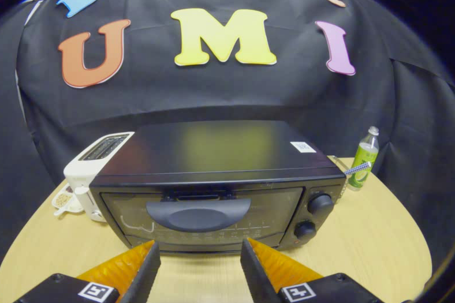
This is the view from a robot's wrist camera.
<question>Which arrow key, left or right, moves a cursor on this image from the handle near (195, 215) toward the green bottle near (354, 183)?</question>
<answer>right</answer>
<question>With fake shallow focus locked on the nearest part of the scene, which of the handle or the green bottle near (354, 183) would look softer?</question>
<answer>the green bottle</answer>
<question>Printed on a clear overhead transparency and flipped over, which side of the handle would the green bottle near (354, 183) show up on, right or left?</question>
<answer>left</answer>
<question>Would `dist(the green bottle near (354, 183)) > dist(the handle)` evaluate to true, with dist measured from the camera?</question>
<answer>yes</answer>
